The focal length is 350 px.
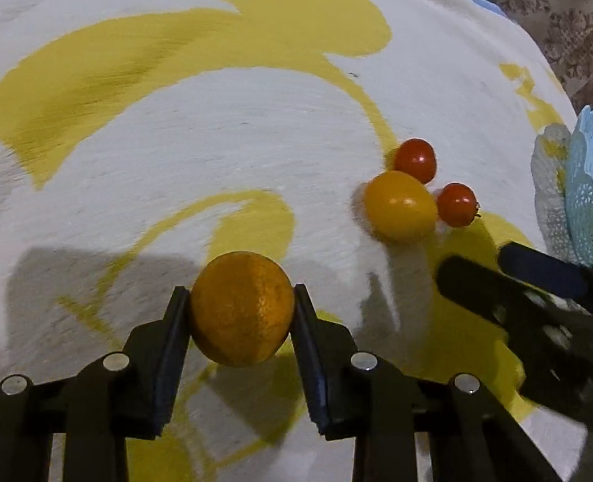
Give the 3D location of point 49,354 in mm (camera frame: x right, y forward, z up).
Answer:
(-108, 122, -55)

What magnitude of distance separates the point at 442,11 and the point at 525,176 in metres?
0.191

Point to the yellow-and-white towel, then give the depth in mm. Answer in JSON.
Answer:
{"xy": [187, 116], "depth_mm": 173}

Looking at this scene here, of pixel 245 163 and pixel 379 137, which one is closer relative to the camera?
pixel 245 163

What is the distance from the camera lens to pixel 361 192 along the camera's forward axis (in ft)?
0.646

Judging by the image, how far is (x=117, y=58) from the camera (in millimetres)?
164

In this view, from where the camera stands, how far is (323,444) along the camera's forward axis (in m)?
0.154

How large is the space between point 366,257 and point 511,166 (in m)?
0.169

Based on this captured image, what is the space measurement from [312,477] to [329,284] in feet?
0.335

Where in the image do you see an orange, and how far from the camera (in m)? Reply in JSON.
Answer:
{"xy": [242, 309], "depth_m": 0.102}

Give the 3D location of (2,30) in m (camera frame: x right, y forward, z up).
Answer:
(-0.196, 0.140, 0.141)

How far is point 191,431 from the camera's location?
0.137 meters

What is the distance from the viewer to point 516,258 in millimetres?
170

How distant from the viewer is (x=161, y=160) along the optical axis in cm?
16.3

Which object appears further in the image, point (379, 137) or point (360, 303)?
point (379, 137)

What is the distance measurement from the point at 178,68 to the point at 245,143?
2.47 inches

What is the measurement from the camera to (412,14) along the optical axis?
27.2 cm

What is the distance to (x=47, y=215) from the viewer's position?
0.444 ft

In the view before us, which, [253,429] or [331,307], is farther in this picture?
[331,307]
